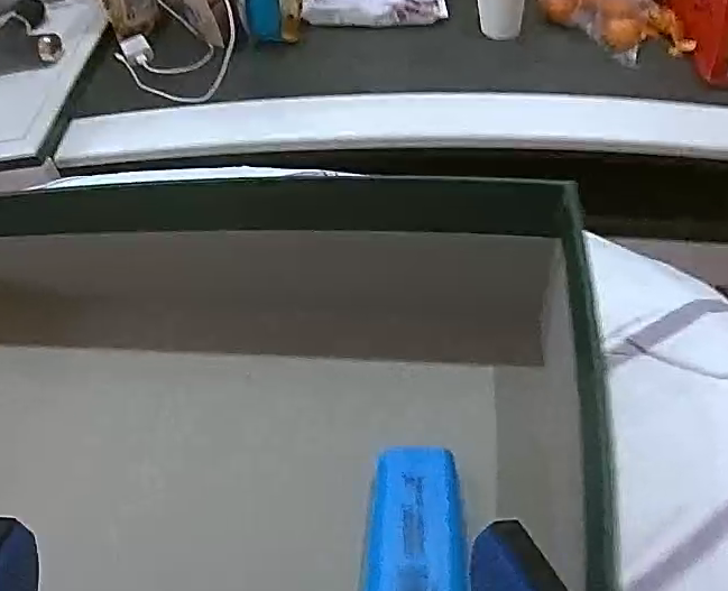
Question: how much further is the spot at pixel (183, 74) than the spot at pixel (457, 197) from the cam
Use centimetres.
Answer: The spot at pixel (183, 74) is farther from the camera than the spot at pixel (457, 197) by 67.4 cm.

Question: I'd like the distance from the camera to the spot at pixel (543, 255). Use centimetres.
Answer: The spot at pixel (543, 255) lies at roughly 18.5 cm from the camera.

Question: What's the camera's distance to the spot at pixel (85, 497) in centimetres?
Answer: From the lens, the spot at pixel (85, 497) is about 18.4 cm away.

